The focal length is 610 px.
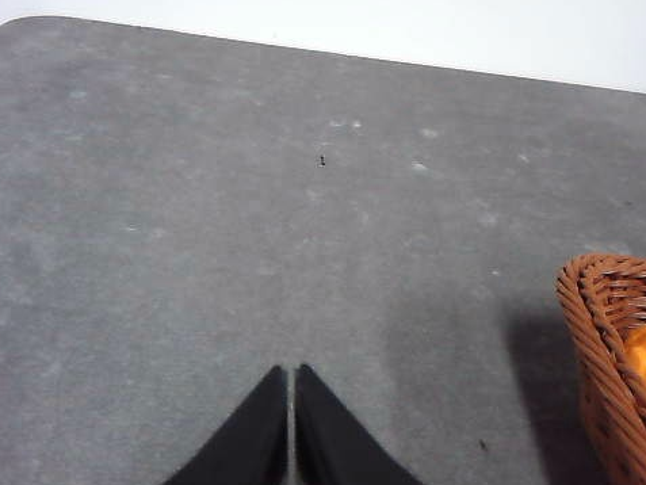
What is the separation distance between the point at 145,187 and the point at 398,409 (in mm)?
232

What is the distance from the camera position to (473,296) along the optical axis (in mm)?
367

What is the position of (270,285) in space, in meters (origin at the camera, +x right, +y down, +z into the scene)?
(-0.030, 0.024, 0.346)

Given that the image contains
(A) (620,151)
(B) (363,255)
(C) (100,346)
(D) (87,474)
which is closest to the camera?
(D) (87,474)

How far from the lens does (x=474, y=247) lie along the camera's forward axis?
16.23 inches

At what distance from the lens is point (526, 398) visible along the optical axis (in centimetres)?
30.3

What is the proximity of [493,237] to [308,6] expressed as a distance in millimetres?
404

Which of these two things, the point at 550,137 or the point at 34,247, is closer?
the point at 34,247

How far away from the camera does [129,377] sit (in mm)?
276

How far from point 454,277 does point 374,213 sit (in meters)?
0.078

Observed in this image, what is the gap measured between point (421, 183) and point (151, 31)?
0.410 metres

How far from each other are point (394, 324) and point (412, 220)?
115mm

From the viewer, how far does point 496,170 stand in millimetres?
517

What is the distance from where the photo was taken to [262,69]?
0.650 m

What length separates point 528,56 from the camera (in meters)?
0.733

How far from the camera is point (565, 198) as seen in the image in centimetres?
49.2

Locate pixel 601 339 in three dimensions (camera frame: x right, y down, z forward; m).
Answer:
(0.108, 0.038, 0.246)

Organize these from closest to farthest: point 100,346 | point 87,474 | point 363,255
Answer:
point 87,474, point 100,346, point 363,255

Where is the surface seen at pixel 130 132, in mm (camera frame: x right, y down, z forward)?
(-152, -88, 481)

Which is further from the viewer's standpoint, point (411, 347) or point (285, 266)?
point (285, 266)

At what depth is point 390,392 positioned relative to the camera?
29.3 cm

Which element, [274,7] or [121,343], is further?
[274,7]

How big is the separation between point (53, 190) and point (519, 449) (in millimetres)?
313
